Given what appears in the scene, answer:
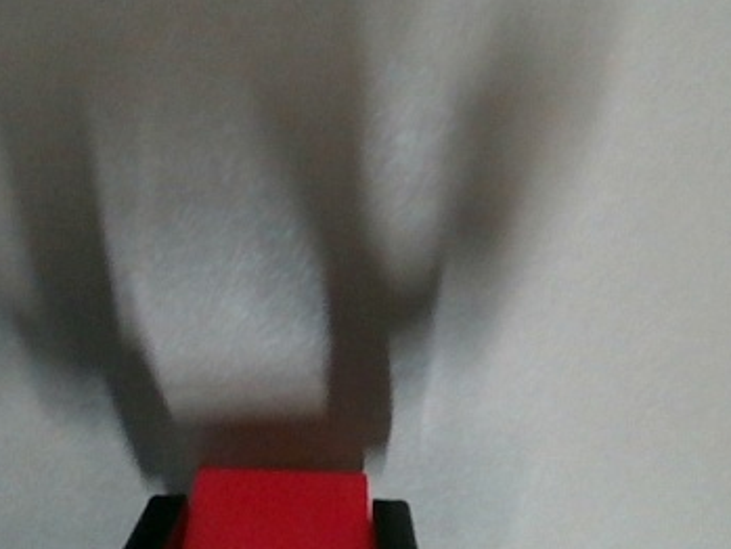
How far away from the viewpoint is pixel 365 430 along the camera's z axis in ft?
0.529

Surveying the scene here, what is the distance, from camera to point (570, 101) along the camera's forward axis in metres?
0.125

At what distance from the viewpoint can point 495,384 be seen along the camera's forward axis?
0.516ft

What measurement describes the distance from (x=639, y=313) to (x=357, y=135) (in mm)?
64

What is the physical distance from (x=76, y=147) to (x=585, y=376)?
0.333ft

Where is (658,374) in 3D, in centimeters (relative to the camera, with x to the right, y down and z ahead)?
(5.7, 1.9, 16.0)

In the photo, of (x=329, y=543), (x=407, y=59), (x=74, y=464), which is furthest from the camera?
(x=74, y=464)

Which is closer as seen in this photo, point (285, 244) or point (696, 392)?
point (285, 244)

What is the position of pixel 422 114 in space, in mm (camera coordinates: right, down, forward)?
(8, -24, 124)

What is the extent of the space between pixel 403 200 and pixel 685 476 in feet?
0.314

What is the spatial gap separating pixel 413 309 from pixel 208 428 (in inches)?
1.86

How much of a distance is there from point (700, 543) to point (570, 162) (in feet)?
0.360

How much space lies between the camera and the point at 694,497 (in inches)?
7.15

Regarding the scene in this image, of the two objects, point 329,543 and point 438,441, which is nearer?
point 329,543

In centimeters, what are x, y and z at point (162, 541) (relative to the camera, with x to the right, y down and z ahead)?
(-3.5, 4.7, 14.0)

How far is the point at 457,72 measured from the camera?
121 mm

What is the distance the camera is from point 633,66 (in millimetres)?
123

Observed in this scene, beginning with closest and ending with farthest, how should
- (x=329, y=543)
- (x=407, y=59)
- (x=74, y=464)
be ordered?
(x=407, y=59) < (x=329, y=543) < (x=74, y=464)

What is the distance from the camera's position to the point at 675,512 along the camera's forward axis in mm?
184

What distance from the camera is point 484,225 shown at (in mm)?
136

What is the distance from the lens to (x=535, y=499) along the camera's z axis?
177mm

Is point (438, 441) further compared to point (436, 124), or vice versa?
point (438, 441)

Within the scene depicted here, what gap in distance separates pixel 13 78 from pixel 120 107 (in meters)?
0.015
